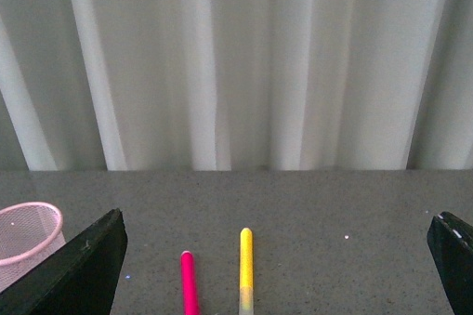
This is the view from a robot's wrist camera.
To line the gripper up with the pink pen at (x=188, y=269), it should move 7.1 centimeters to the left and 28.0 centimeters down.
